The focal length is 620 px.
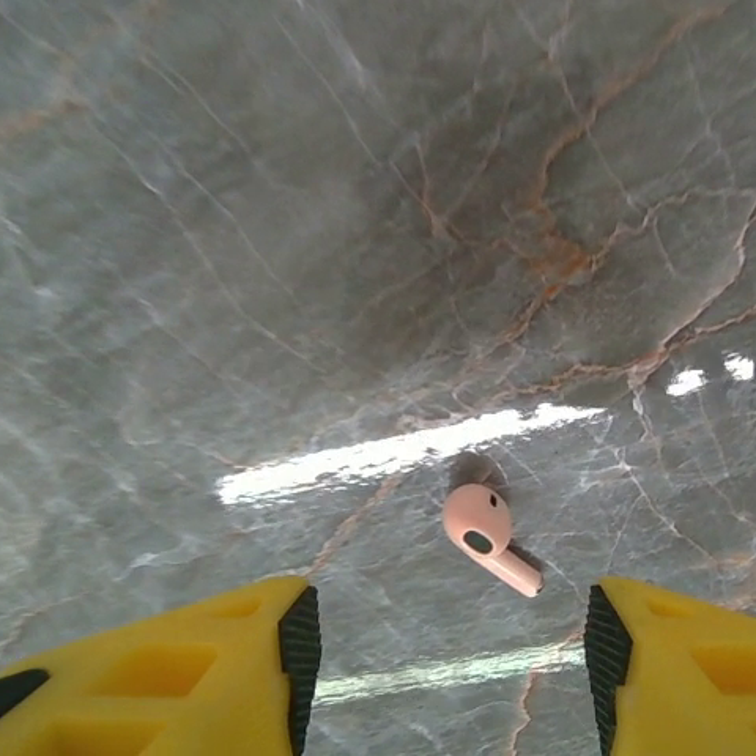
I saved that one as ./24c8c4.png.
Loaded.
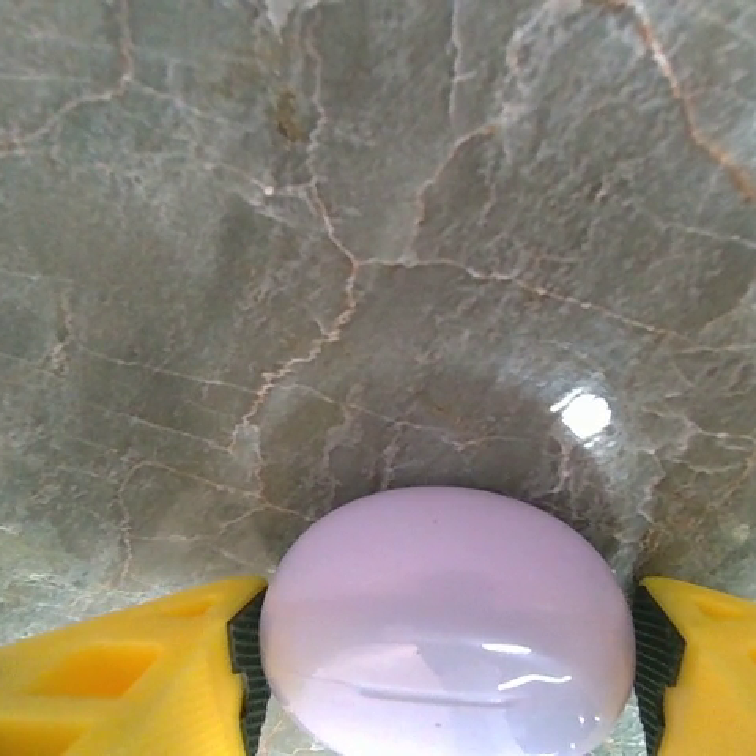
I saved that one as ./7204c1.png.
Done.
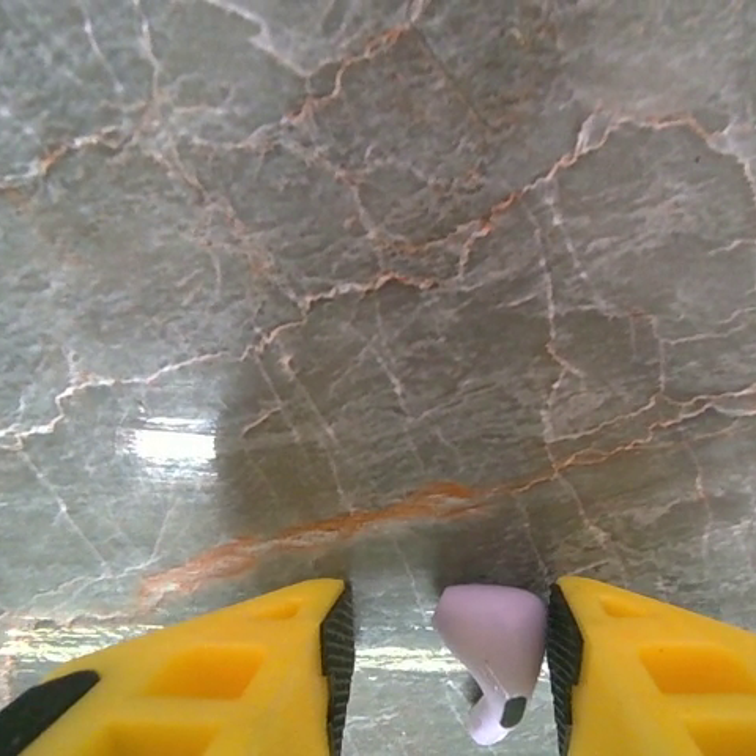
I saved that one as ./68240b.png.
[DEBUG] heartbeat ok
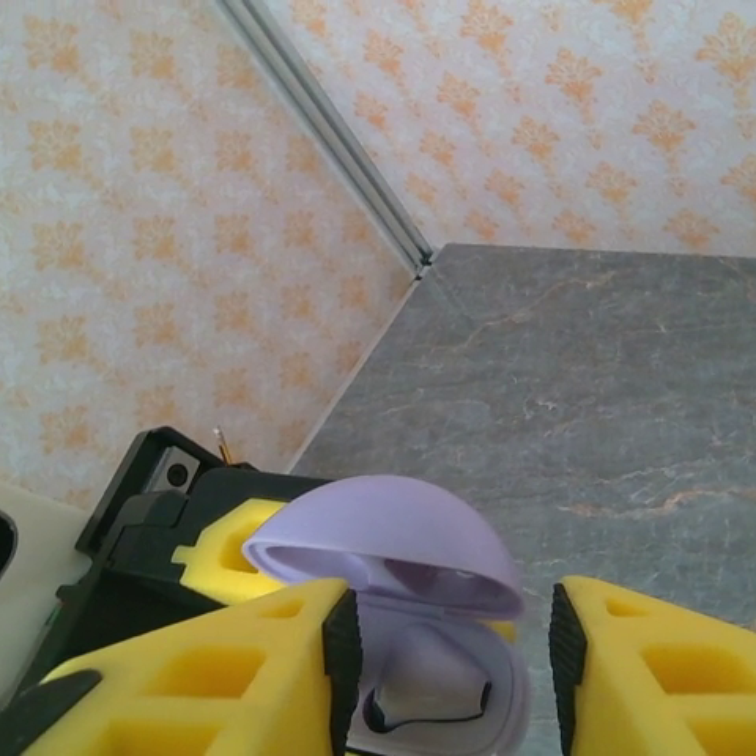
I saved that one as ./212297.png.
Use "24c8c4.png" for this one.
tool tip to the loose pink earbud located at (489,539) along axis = 27mm
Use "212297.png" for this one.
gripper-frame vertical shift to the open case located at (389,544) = up 9mm
